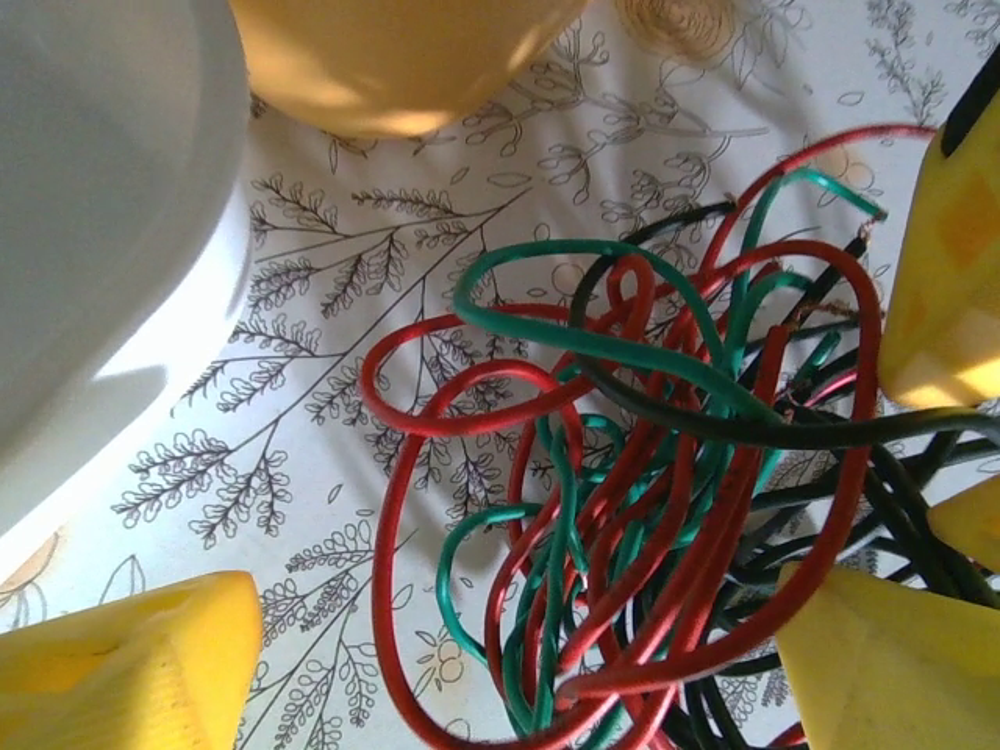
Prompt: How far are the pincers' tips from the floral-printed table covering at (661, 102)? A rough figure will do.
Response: 15 centimeters from the fingertips.

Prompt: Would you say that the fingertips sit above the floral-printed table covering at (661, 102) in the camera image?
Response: No.

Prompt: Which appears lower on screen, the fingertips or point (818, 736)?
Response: In the image, point (818, 736) appears lower than the fingertips.

